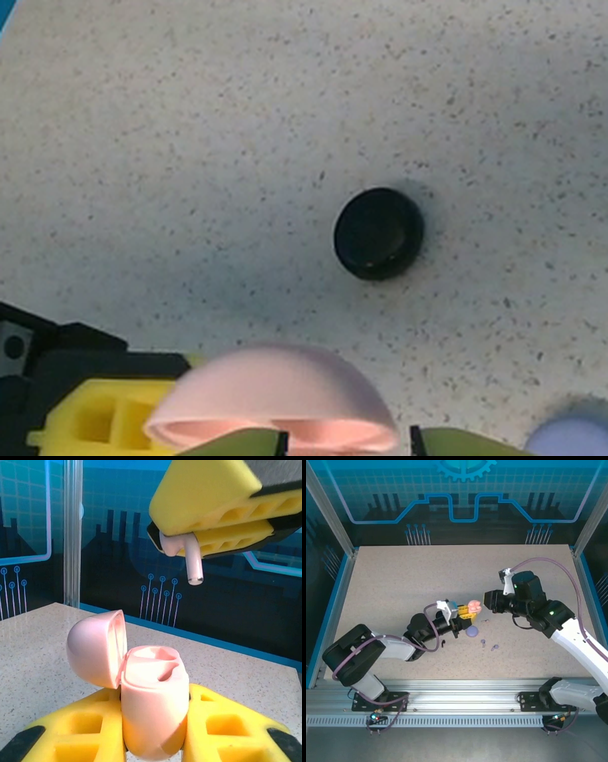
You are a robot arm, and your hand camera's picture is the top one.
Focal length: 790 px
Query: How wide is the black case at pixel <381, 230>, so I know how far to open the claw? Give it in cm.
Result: 4.7 centimeters.
